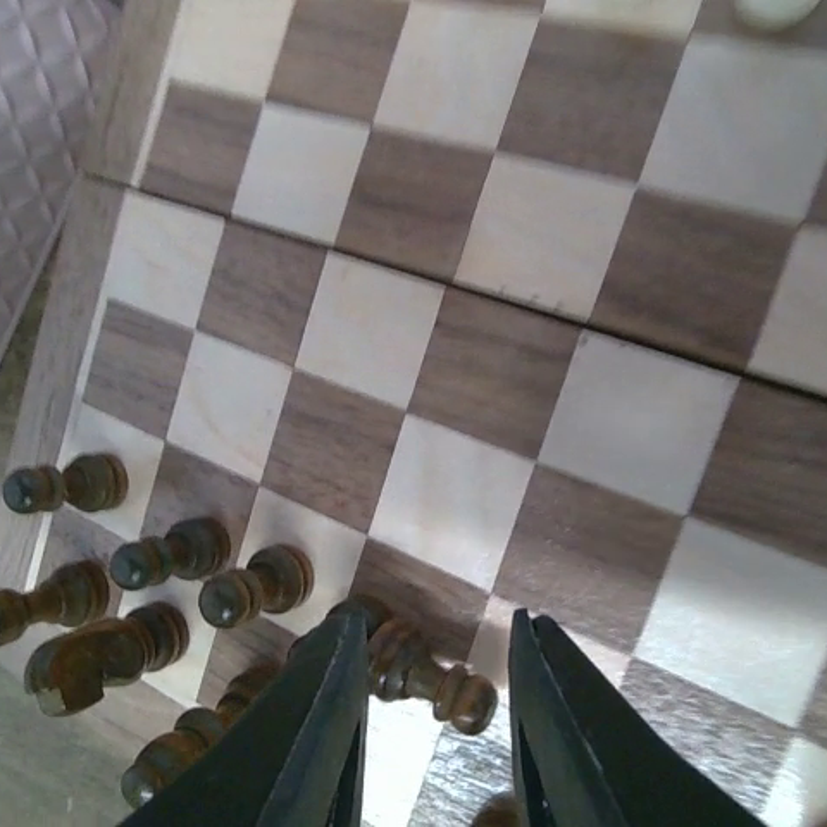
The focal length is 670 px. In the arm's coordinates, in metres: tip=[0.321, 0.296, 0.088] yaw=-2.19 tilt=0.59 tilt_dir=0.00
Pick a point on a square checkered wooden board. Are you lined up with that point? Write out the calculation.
Square checkered wooden board: pixel (354, 360)
Where the gripper would land: (520, 586)
Error right in the image ≈ -0.038 m
Error up in the image ≈ 0.048 m
Image right, in the arm's axes = (cos(yaw), sin(yaw)) = (cos(-2.19), sin(-2.19)) = (-0.580, -0.814)
Image up, in the arm's axes = (-sin(yaw), cos(yaw)) = (0.814, -0.580)
Move = error right × image right + error up × image up = -0.038 × (-0.580, -0.814) + 0.048 × (0.814, -0.580) = (0.061, 0.003) m
Goal = tip + move = (0.321, 0.296) + (0.061, 0.003) = (0.382, 0.299) m
Length of the move = √(0.061² + 0.003²) = 0.061 m
Lined up (within 0.02 m)? 0.061 ≥ 0.02, so no
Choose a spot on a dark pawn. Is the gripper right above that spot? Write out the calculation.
Dark pawn: pixel (193, 550)
Where the gripper would land: (520, 586)
Error right in the image ≈ -0.075 m
Error up in the image ≈ 0.004 m
Image right, in the arm's axes = (cos(yaw), sin(yaw)) = (cos(-2.19), sin(-2.19)) = (-0.580, -0.814)
Image up, in the arm's axes = (-sin(yaw), cos(yaw)) = (0.814, -0.580)
Move = error right × image right + error up × image up = -0.075 × (-0.580, -0.814) + 0.004 × (0.814, -0.580) = (0.047, 0.059) m
Goal = tip + move = (0.321, 0.296) + (0.047, 0.059) = (0.368, 0.355) m
Length of the move = √(0.047² + 0.059²) = 0.075 m
Lined up (within 0.02 m)? 0.075 ≥ 0.02, so no
